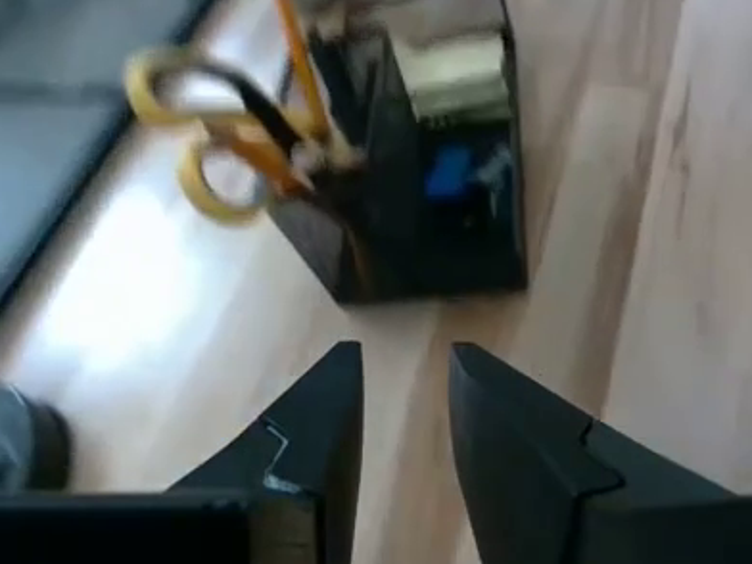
> Horizontal alignment with the thin orange pencil @ (298, 50) requires moving which way, left or right?
Confirmed: left.
> Along the gripper's pointing direction, how far is the fingertip plane from the thin orange pencil @ (298, 50)?
Roughly 22.4 cm ahead of the tips.
